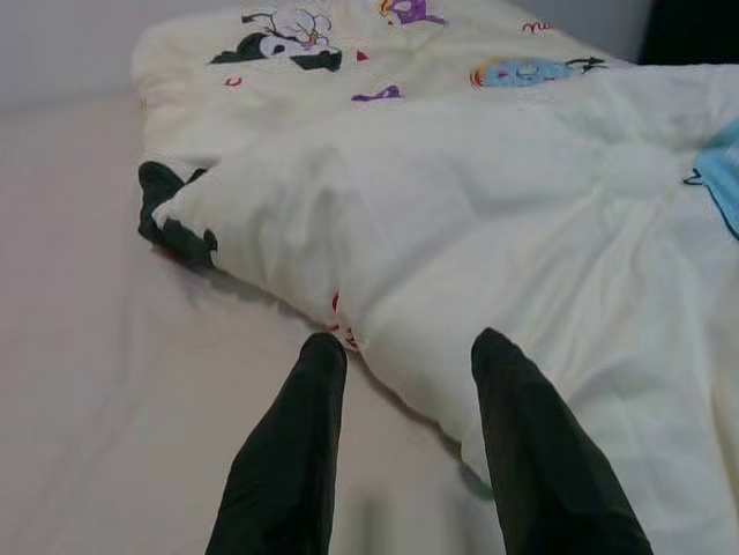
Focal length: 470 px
Question: Guess how far the spot at (461,451) is from the lens. In inches, please.
Answer: 8.8 in.

Question: Quick check: how far is the spot at (461,451) from the spot at (180,525), in inches?
Answer: 5.7 in.

Question: I want to know how far the spot at (180,525) is from the camera. In inches, please.
Answer: 9.2 in.

Question: Measure the straight-line distance from the spot at (656,155) to the spot at (184,348). In inches, please.
Answer: 12.4 in.

Question: Say how much deeper the spot at (184,348) sits than the spot at (128,480). In inches, please.
Answer: 2.6 in.

Question: How much distance separates the camera from the spot at (656,155), in inches?
Answer: 10.4 in.

